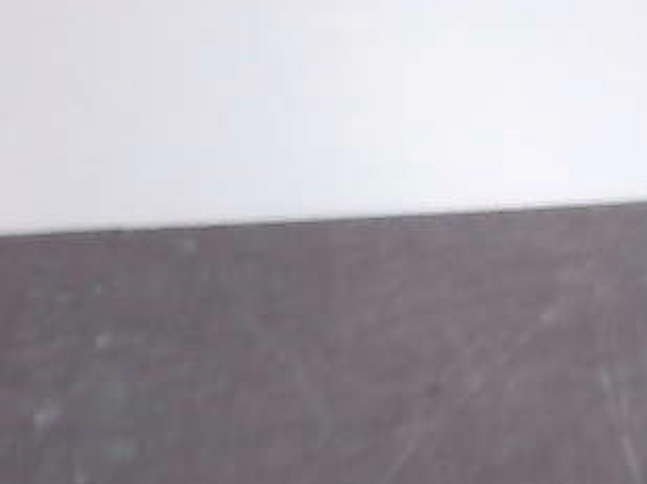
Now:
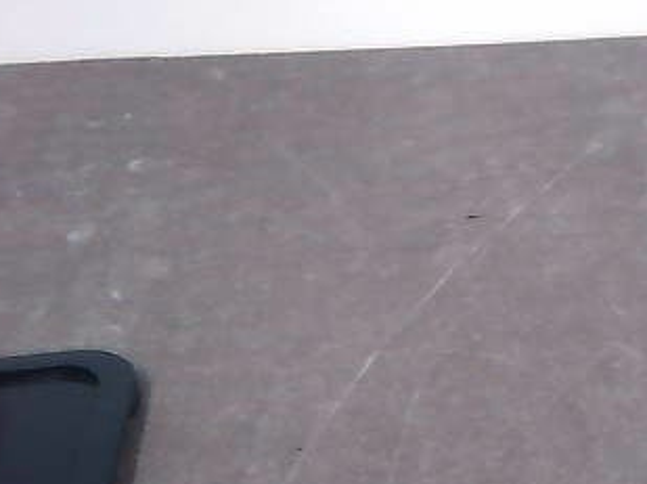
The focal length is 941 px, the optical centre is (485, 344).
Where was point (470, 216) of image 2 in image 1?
[430, 391]
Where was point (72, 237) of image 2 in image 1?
[38, 420]
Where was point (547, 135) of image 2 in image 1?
[504, 305]
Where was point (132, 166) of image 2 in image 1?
[101, 343]
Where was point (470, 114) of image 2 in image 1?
[430, 284]
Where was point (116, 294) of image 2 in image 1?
[80, 479]
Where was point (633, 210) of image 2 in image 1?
[586, 382]
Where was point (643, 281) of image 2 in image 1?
[597, 457]
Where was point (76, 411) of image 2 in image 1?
out of view
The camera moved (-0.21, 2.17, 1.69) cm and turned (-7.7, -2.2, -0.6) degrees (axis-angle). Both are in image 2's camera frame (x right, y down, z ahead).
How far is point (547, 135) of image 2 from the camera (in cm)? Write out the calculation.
In image 1: (504, 305)
Lens distortion: small
Without the rotation = (504, 305) rotated by (7.7, 2.2, 0.6) degrees = (542, 177)
Shift in y = 177 - 135 = 42 px
Pixels from centre = 177 - 344 = -167 px
Depth = (focal length * move down - pixels from centre * move ahead) / shift = (941 * 2.17 - (-167) * 1.69) / 42 = (2041.97 - (-282.23)) / 42 = 2324.2 / 42 = 55.3 cm
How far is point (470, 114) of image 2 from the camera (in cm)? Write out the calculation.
In image 1: (430, 284)
Lens distortion: small
Without the rotation = (430, 284) rotated by (7.7, 2.2, 0.6) degrees = (467, 155)
Shift in y = 155 - 114 = 41 px
Pixels from centre = 155 - 344 = -189 px
Depth = (focal length * move down - pixels from centre * move ahead) / shift = (941 * 2.17 - (-189) * 1.69) / 41 = (2041.97 - (-319.41)) / 41 = 2361.38 / 41 = 57.6 cm
